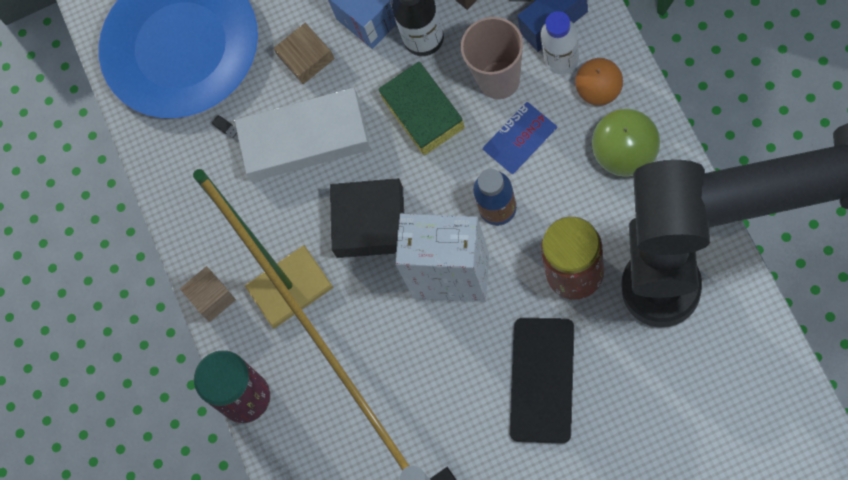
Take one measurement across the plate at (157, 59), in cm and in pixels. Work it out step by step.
True size ≈ 21.0 cm
Endpoints: (99, 59), (253, 59)
Apparent size = 253 - 99 = 154 px
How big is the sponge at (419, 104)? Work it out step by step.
True size ≈ 10.6 cm
Endpoints: (398, 75), (445, 140)
Apparent size = √((445 - 398)² + (140 - 75)²) = 80 px
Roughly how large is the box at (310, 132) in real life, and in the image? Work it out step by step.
True size ≈ 16.3 cm
Endpoints: (241, 151), (363, 118)
Apparent size = √((363 - 241)² + (151 - 118)²) = 126 px
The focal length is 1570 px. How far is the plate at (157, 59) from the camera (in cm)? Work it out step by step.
Depth = focal length × true size / apparent size = 1570 × 21.0 / 154 = 214.1 cm
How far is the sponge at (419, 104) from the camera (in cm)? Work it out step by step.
Depth = focal length × true size / apparent size = 1570 × 10.6 / 80 = 208.0 cm
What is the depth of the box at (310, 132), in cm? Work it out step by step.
Depth = focal length × true size / apparent size = 1570 × 16.3 / 126 = 203.1 cm
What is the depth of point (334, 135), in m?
1.991
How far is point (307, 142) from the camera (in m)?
1.993
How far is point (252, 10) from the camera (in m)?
2.077
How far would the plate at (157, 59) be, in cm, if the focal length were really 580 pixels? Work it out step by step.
Depth = focal length × true size / apparent size = 580 × 21.0 / 154 = 79.1 cm
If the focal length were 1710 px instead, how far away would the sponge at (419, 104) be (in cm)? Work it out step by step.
Depth = focal length × true size / apparent size = 1710 × 10.6 / 80 = 226.6 cm
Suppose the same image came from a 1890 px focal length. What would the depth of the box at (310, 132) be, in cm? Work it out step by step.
Depth = focal length × true size / apparent size = 1890 × 16.3 / 126 = 244.5 cm
